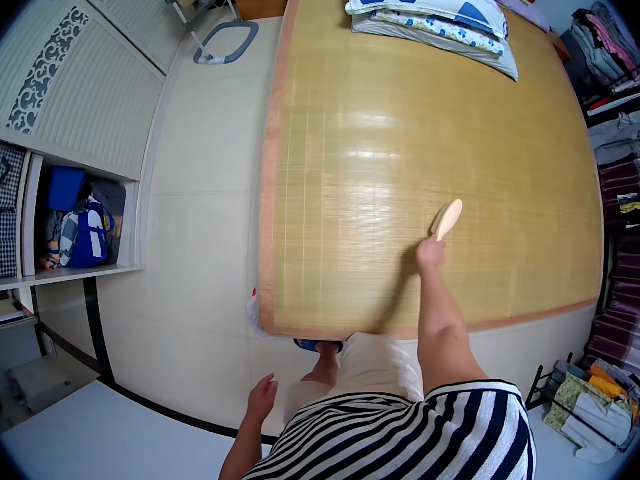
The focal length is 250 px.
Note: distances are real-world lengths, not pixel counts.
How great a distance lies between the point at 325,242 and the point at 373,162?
10.82 inches

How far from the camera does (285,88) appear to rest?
2.271ft

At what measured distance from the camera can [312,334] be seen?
703 mm

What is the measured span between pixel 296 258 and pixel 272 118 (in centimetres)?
43.8

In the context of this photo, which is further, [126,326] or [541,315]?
[126,326]

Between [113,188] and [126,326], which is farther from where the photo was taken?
[126,326]

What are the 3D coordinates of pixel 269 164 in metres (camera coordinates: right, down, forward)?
(-0.149, -0.226, 0.698)

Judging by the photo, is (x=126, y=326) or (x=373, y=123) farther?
(x=126, y=326)

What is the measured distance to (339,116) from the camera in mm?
688

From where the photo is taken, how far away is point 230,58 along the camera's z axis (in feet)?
3.88

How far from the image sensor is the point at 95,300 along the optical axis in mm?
1182

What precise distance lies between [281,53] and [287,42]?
0.06m

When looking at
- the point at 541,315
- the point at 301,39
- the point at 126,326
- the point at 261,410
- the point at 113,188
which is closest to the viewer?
the point at 261,410

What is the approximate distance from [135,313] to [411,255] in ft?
5.27

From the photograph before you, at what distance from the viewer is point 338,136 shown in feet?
2.26

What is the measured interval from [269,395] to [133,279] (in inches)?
48.50

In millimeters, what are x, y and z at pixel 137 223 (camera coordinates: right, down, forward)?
(-1044, -96, 1123)

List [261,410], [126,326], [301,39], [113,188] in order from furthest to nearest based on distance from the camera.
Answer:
[126,326], [113,188], [301,39], [261,410]

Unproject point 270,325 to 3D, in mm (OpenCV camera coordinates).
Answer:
(-149, 258, 703)

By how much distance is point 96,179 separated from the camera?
2.738 feet

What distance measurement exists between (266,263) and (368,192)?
35.5 centimetres

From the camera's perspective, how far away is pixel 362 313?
0.69 metres

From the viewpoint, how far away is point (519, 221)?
666 millimetres
